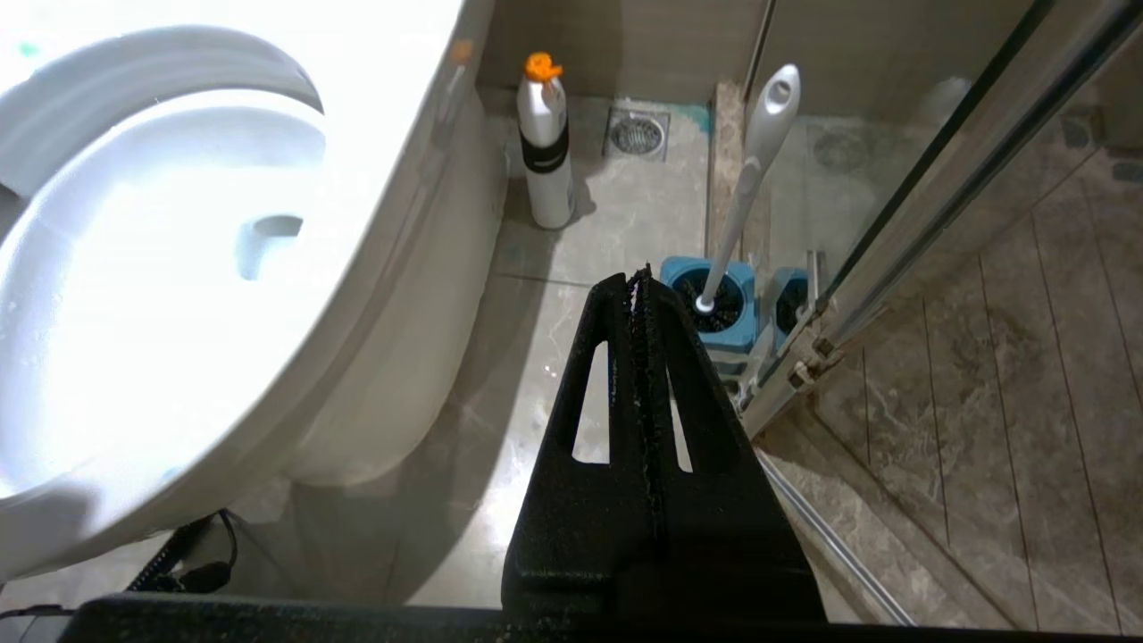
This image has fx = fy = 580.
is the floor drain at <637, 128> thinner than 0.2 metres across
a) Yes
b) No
a)
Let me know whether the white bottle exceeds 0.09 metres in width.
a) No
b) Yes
a)
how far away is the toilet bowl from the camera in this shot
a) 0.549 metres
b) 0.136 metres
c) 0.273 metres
a)
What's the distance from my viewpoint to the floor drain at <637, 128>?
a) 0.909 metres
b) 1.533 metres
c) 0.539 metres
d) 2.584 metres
a)
